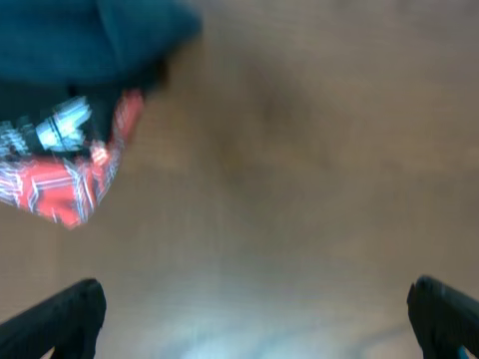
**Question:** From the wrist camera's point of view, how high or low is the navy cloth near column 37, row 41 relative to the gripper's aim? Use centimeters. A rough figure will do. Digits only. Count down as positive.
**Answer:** -6

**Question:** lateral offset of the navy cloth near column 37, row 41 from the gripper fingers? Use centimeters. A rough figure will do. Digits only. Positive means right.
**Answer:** -19

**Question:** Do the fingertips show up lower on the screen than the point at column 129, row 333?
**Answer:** no

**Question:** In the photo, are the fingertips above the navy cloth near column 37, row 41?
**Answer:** no

